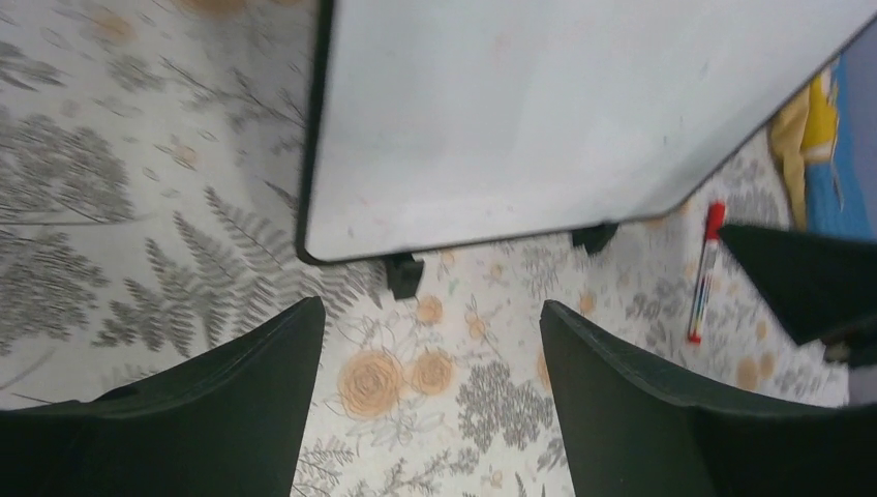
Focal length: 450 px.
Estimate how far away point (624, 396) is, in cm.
8.4
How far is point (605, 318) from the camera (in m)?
0.358
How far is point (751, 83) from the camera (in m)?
0.242
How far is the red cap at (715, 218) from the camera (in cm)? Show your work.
Real size: about 3.6 cm
Edges: (712, 239), (718, 202)
Size in the image = sqrt((718 - 712)^2 + (239 - 202)^2) = 37 px
Depth = focal length * real size / size in the image = 450 * 3.6 / 37 = 43.8 cm
